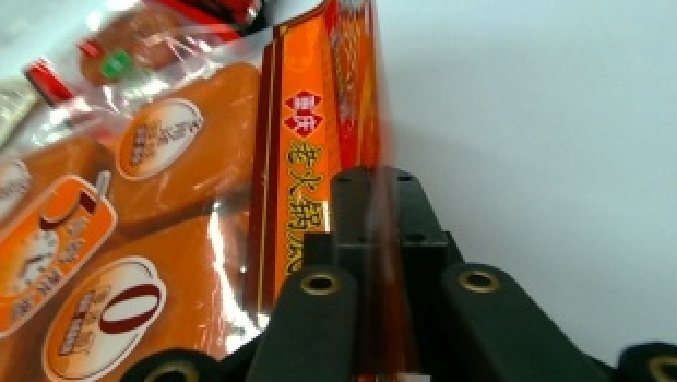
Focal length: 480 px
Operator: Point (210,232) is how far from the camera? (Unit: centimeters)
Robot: 17.0 centimeters.
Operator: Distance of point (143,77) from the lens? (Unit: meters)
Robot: 0.245 meters.
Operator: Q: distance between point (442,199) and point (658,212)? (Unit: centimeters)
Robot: 6.9 centimeters.
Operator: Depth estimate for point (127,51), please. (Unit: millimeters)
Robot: 251 millimeters.
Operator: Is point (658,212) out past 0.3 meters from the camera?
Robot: No.
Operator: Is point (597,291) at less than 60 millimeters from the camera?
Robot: No.
